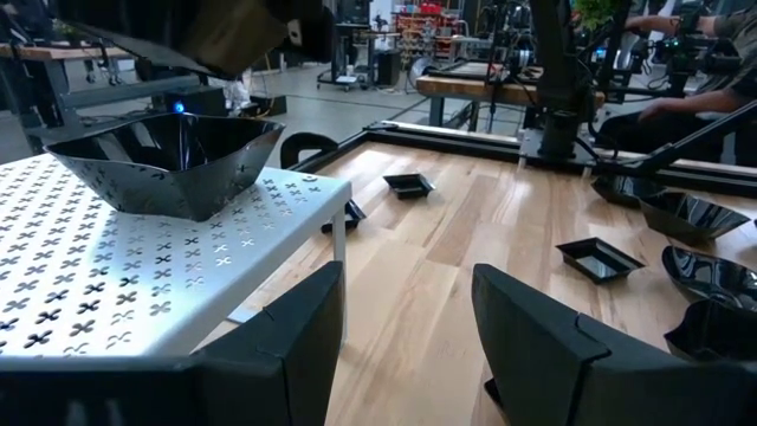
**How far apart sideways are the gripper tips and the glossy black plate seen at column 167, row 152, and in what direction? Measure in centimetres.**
Left by 14.2cm.

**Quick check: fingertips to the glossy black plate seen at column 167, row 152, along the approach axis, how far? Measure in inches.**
5.4in.

